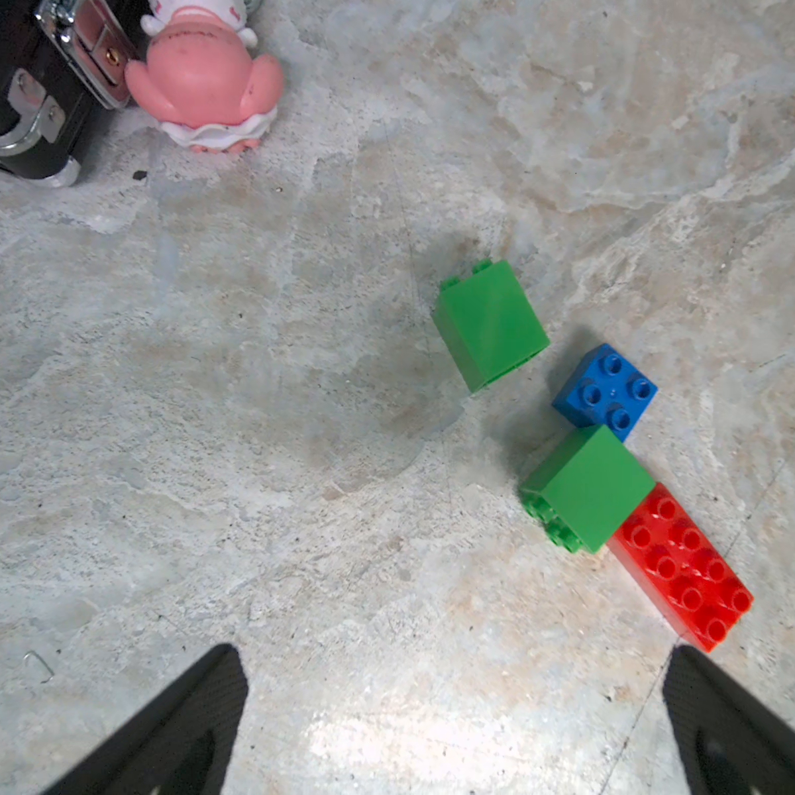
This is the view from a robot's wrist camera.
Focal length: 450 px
In the camera's view, which direction should the gripper travel to get farther from the green brick near x=583, y=492, left or right? -> Left
Suppose the studs-up blue brick near x=605, y=395 gets nudged to the left in the picture; would it end up more centred? -> Yes
